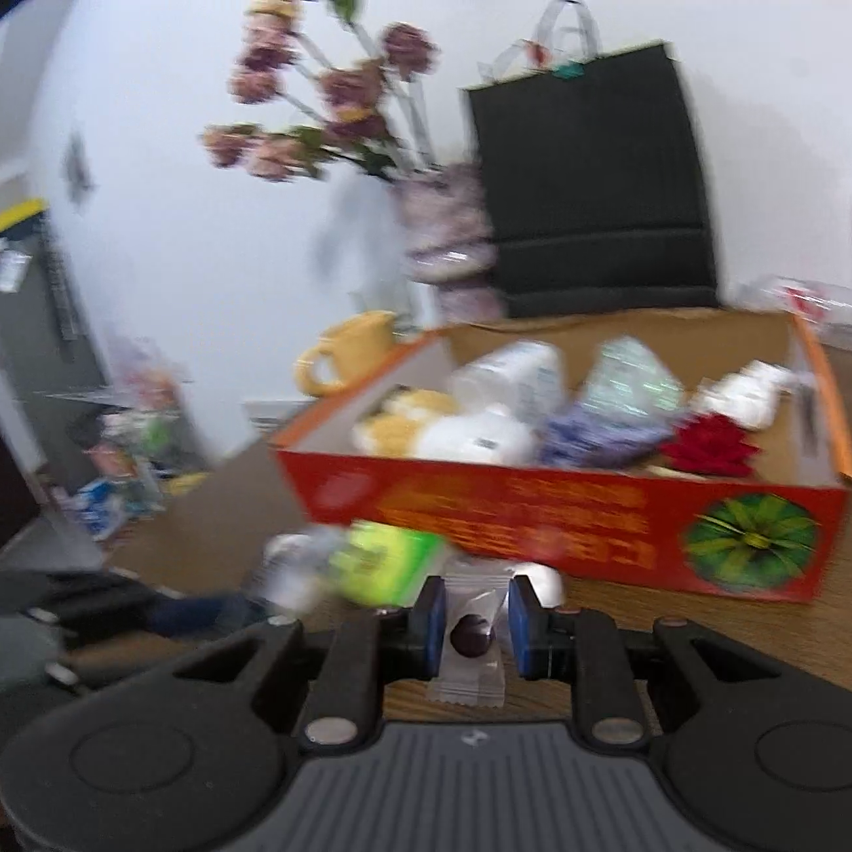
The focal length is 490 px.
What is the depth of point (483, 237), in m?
0.560
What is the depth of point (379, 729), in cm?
5.7
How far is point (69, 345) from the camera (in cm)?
188.5
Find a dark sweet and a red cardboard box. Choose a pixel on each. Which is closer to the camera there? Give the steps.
Dark sweet: at (471, 639), depth: about 12.5 cm
Red cardboard box: at (607, 525), depth: about 21.1 cm
Comparison: 12.5 < 21.1
Answer: dark sweet
